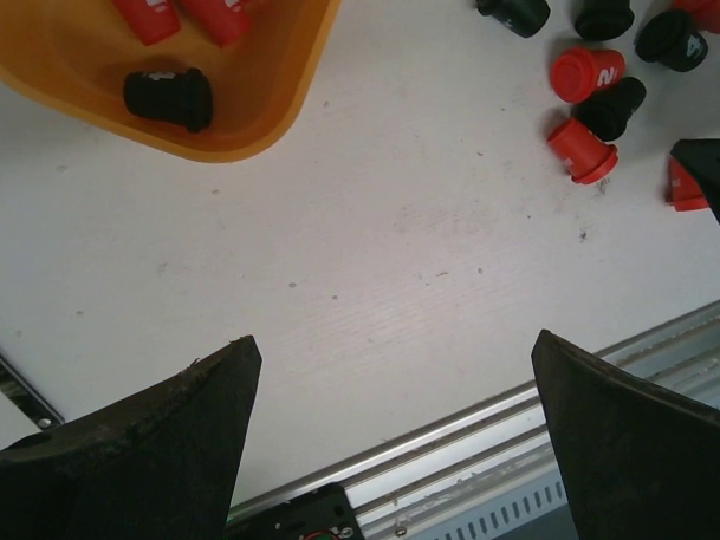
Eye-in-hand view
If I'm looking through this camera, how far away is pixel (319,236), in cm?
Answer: approximately 32.7 cm
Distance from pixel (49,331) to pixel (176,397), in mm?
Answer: approximately 264 mm
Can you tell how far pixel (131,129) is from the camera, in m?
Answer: approximately 0.230 m
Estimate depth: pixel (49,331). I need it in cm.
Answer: approximately 30.2 cm
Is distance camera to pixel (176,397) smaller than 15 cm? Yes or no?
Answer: yes
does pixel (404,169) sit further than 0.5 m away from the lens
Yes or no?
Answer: no
